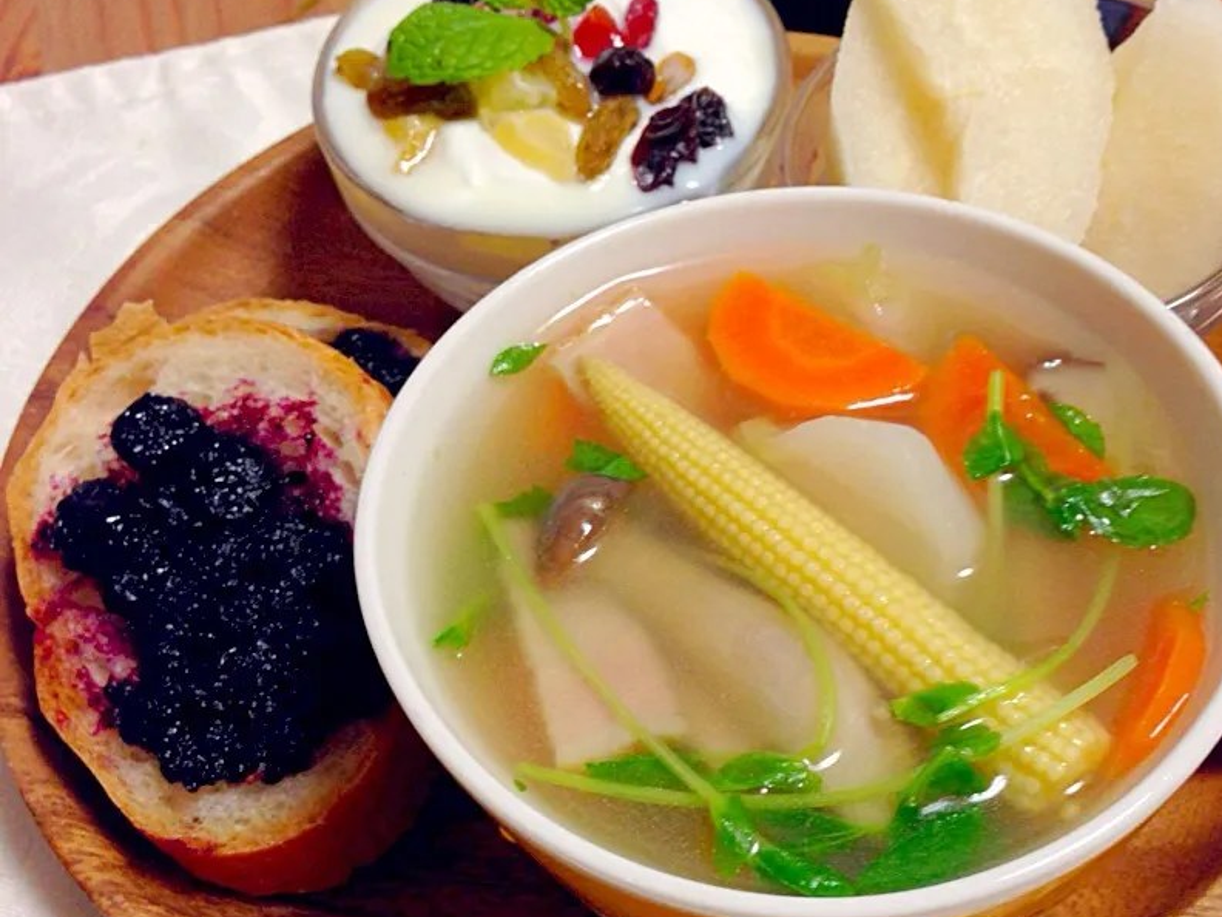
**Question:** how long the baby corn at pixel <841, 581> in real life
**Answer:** ~84 mm

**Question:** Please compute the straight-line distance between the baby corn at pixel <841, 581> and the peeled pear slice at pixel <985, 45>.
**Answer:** ~99 mm

